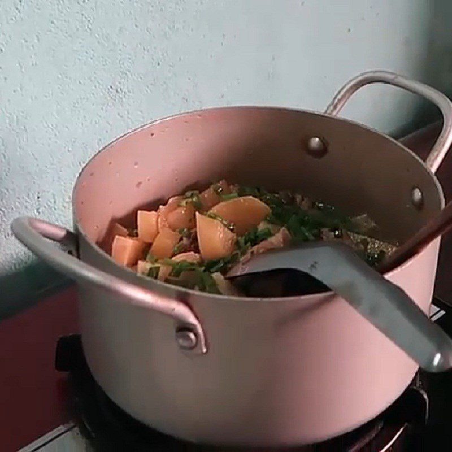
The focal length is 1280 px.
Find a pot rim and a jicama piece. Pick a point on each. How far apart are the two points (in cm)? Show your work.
Pot rim: pixel (215, 296), depth ≈ 64.4 cm
Jicama piece: pixel (242, 212), depth ≈ 81.8 cm
Difference in the image plane ≈ 4.7 cm
Depth difference = 81.8 - 64.4 = 17.4 cm
Straight-line distance = √(difference in the image plane² + depth difference²) = √(4.7² + 17.4²) = 18.0 cm
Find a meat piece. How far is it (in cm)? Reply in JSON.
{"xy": [269, 244], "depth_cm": 77.3}
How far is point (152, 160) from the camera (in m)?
0.826
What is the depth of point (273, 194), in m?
0.878
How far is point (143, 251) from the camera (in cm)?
79.9
